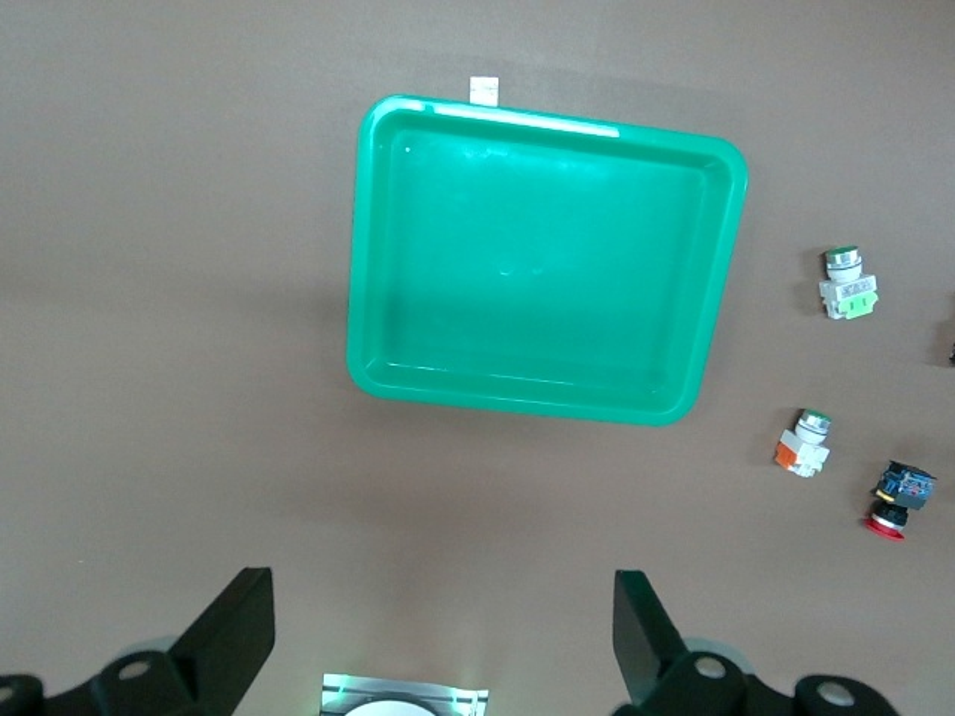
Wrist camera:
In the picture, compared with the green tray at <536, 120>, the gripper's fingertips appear lower.
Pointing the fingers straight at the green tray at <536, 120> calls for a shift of 5.4 cm right and 23.5 cm up.
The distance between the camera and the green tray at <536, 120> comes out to 47.3 cm.
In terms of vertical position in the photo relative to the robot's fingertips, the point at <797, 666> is further down.
